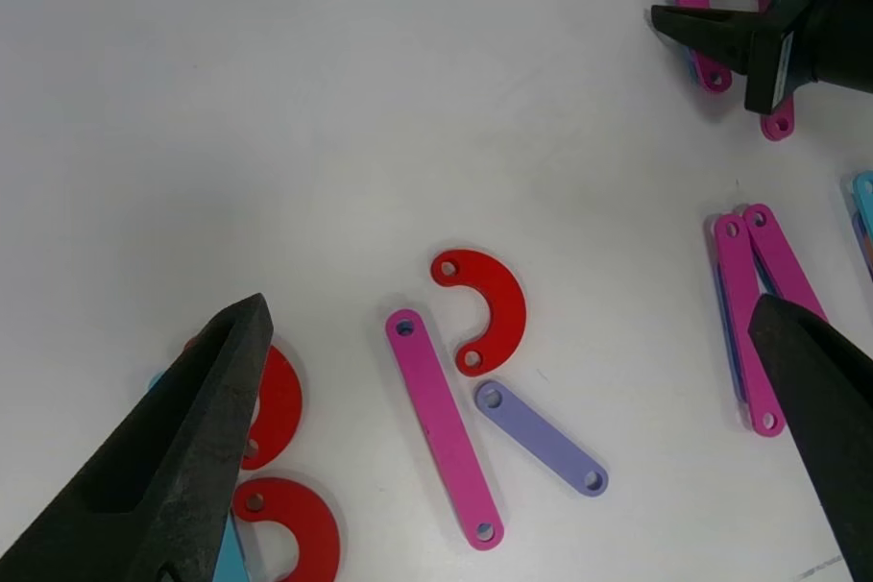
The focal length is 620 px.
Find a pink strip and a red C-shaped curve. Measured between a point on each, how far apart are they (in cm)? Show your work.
Pink strip: pixel (420, 366), depth ≈ 32.0 cm
Red C-shaped curve: pixel (462, 267), depth ≈ 33.6 cm
Offset across the image ≈ 5.7 cm
Depth offset = 33.6 - 32.0 = 1.6 cm
Straight-line distance = sqrt(offset across the image^2 + depth offset^2) = sqrt(5.7^2 + 1.6^2) = 5.9 cm
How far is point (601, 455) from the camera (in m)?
0.34
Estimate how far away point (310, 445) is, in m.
0.32
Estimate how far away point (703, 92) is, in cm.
37.8
